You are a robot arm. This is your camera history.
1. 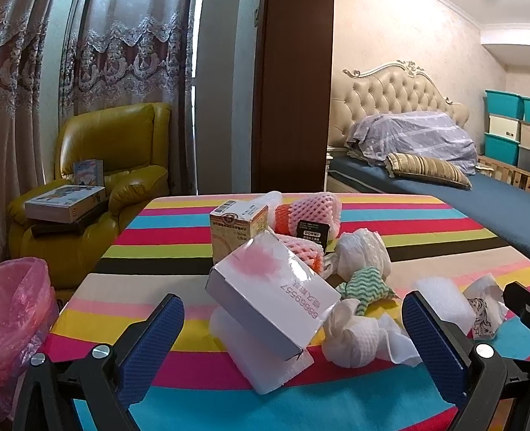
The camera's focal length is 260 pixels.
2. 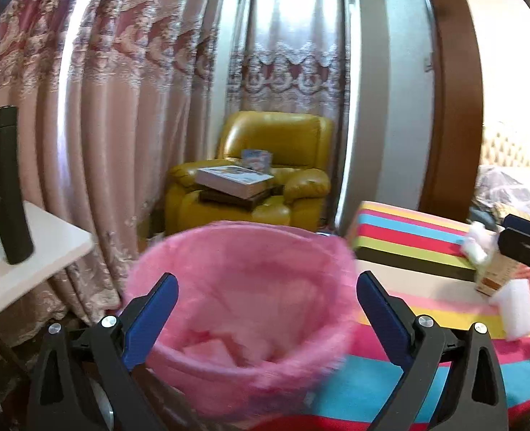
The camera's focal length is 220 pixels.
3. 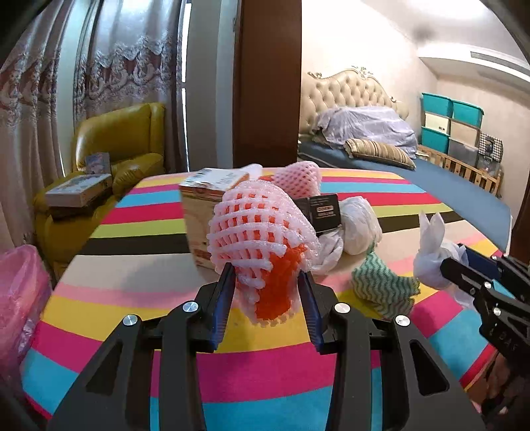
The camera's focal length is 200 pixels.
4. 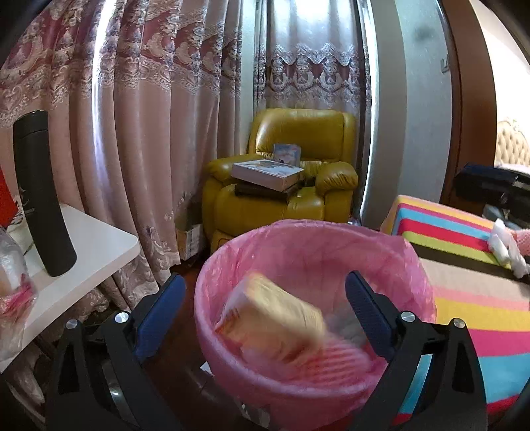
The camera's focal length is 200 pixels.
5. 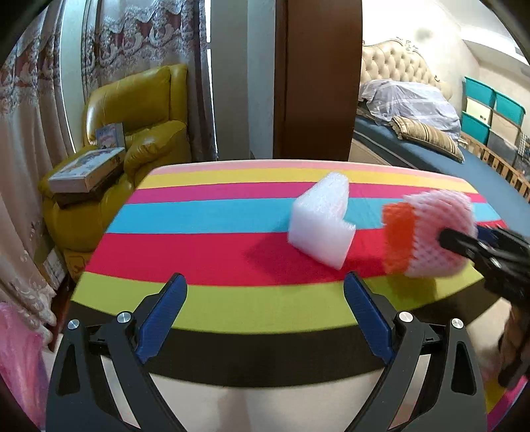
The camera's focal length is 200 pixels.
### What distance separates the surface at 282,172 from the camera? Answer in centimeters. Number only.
32.3

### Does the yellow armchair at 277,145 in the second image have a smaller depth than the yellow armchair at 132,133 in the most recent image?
no

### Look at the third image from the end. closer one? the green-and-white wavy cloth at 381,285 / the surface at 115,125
green-and-white wavy cloth at 381,285

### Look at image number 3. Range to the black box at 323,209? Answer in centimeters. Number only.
21.6

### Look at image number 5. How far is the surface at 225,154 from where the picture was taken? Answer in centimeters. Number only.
145.6

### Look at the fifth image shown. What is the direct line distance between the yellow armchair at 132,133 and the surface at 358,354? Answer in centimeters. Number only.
147.7

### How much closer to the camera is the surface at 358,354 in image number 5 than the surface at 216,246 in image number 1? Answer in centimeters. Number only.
17.6

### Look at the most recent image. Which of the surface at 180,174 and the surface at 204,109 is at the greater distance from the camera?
surface at 204,109

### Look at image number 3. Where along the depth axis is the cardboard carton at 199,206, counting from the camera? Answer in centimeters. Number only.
17.3

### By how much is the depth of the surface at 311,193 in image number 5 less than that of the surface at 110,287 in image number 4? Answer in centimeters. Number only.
47.1

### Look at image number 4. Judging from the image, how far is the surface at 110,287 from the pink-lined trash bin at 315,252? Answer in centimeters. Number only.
87.9

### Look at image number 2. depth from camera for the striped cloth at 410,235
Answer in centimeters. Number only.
39.7

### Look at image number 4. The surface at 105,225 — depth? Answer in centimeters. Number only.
31.2

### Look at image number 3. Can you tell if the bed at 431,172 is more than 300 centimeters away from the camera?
no

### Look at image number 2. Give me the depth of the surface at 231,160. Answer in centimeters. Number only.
161.4

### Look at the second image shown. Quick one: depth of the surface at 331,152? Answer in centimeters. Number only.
173.3

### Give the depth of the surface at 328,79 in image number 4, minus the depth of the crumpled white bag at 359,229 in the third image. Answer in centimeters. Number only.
123.7

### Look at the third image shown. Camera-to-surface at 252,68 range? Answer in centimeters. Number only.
61.8

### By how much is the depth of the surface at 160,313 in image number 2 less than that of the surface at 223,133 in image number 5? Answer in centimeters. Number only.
126.1

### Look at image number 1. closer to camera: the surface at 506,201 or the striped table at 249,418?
striped table at 249,418

